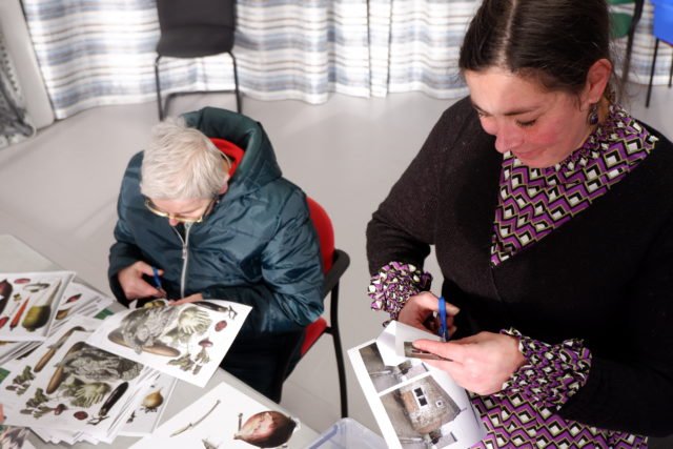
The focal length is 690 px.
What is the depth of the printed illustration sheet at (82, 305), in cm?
184.4
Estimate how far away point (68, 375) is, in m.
1.589
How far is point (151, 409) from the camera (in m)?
1.545
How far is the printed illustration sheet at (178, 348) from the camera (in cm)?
169.7
